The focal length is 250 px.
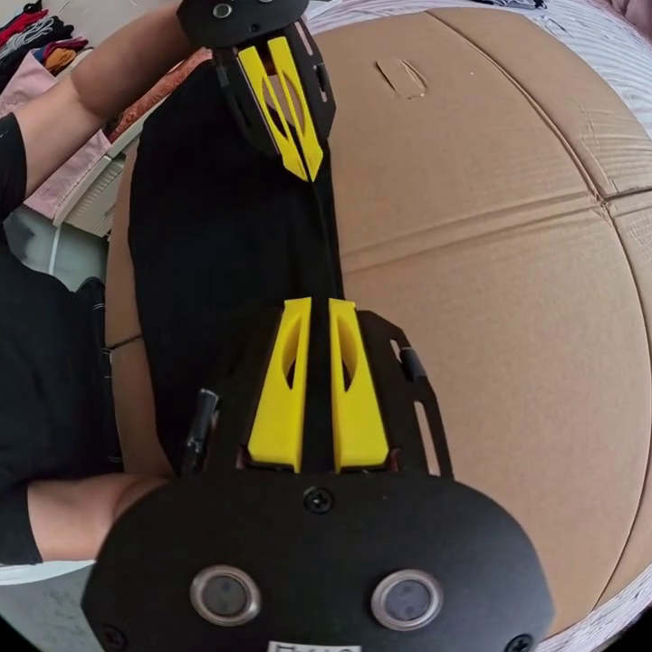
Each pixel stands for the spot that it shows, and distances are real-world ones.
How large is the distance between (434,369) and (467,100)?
372 millimetres

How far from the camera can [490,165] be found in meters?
0.229

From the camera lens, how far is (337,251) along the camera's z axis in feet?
0.872

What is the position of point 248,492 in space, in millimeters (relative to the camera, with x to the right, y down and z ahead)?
(-17, 37, 48)

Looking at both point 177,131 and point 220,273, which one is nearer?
point 220,273

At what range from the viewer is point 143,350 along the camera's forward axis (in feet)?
1.192

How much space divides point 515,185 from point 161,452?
0.627 m

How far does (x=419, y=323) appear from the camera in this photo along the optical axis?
0.801ft

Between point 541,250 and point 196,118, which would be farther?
point 196,118

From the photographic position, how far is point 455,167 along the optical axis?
24.2cm

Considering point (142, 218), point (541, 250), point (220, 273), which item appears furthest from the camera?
point (142, 218)

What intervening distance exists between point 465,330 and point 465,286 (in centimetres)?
4.4

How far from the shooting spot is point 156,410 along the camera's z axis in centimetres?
32.1

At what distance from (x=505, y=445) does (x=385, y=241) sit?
0.252 metres

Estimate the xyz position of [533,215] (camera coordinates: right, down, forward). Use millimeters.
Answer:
(237, -118, 212)

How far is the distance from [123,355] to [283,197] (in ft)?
1.339

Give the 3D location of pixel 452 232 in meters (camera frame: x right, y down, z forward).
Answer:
(0.136, -0.098, 0.240)

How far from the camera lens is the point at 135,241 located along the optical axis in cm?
35.2

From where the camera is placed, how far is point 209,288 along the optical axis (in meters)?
0.300

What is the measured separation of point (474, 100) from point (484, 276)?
27.4 cm

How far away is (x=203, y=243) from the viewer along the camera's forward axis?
30.9 cm

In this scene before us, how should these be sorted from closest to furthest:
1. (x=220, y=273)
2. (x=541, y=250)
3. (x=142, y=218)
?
(x=541, y=250) → (x=220, y=273) → (x=142, y=218)

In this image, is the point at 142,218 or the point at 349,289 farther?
the point at 142,218
